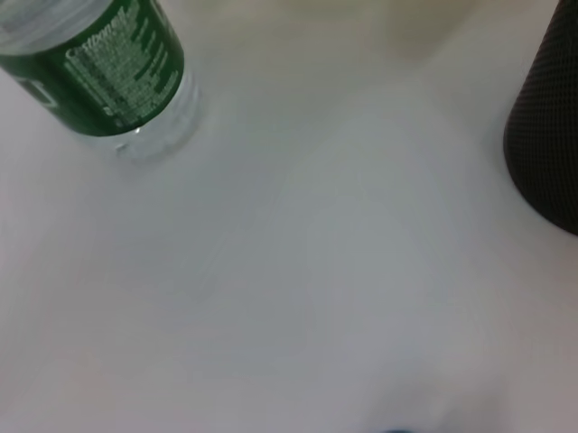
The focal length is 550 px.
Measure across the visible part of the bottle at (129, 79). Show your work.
Actual size: about 6.9 cm
Edge pixels: (15, 79), (194, 79)
Apparent size = 194 - 15 = 179 px
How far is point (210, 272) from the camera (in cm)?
21.5
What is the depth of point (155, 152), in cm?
23.1
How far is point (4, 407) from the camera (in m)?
0.209
